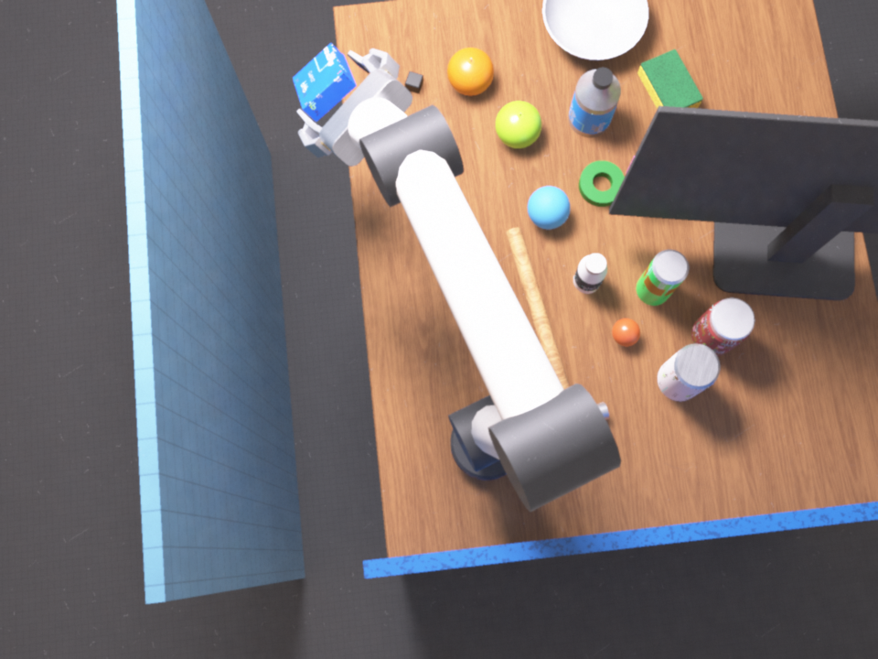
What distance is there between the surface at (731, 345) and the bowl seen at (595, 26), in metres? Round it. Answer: The distance is about 0.6 metres.
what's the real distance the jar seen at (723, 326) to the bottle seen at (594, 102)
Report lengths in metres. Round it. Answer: Approximately 0.4 metres.
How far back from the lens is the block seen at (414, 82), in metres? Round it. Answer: It's about 1.6 metres away.
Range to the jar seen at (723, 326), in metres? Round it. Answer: Roughly 1.5 metres from the viewpoint.
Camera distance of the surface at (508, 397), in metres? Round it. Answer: Its depth is about 0.9 metres.
